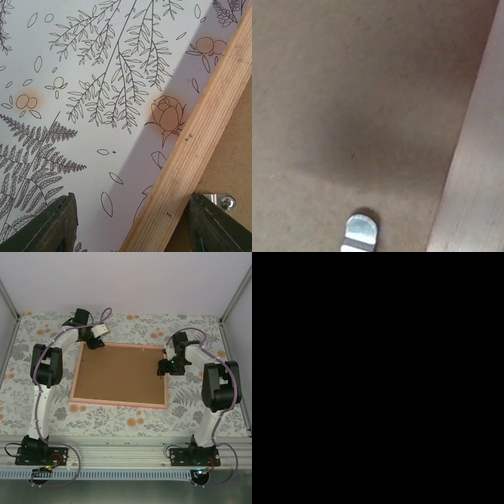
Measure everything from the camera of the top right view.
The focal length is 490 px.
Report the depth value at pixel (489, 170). ~9.2 cm.
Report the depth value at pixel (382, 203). ~12.2 cm.
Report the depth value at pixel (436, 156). ~11.3 cm.
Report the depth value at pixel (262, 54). ~11.6 cm.
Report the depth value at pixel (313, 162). ~12.3 cm.
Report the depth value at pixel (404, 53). ~10.4 cm.
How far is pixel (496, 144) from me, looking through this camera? ~8.9 cm.
